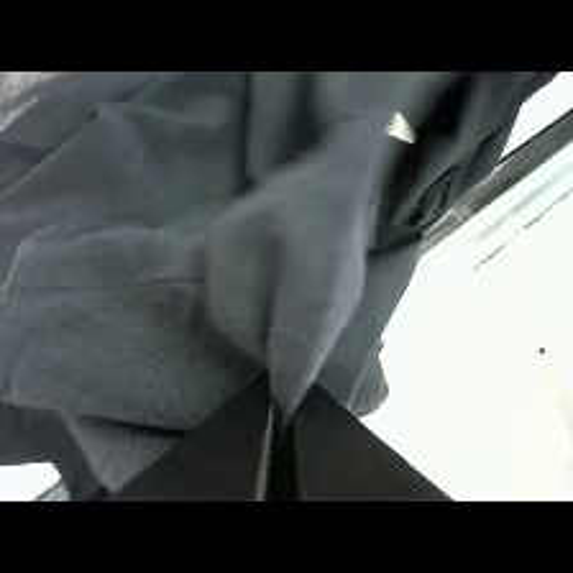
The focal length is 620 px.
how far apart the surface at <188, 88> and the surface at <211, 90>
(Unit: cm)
The distance is about 1.5 cm.
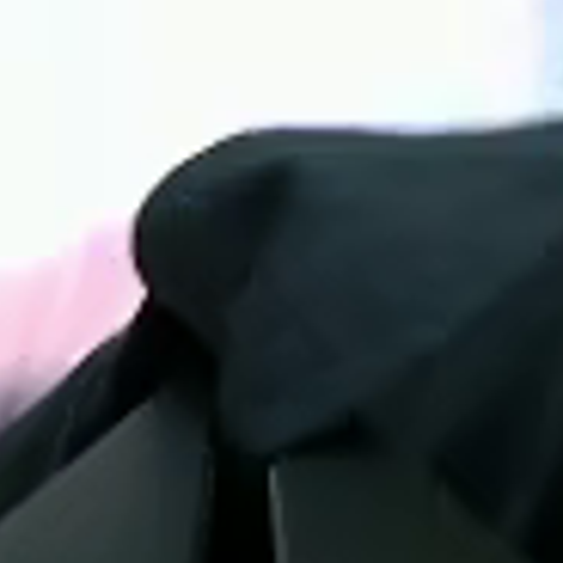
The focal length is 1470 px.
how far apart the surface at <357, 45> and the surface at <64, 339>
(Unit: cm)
The distance is about 31.6 cm.
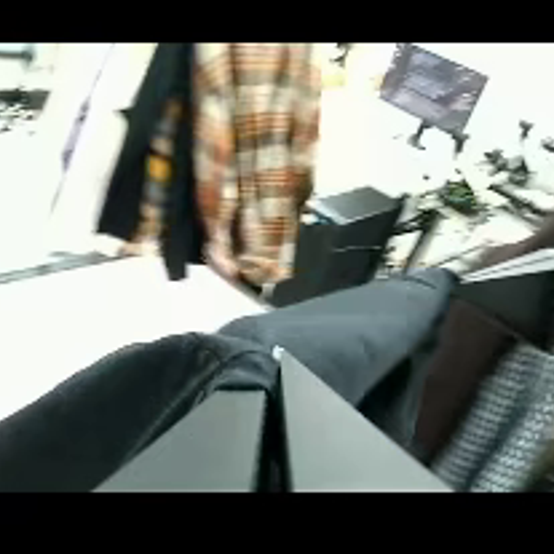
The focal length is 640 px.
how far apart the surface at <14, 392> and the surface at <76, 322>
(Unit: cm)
The distance is about 20.4 cm.
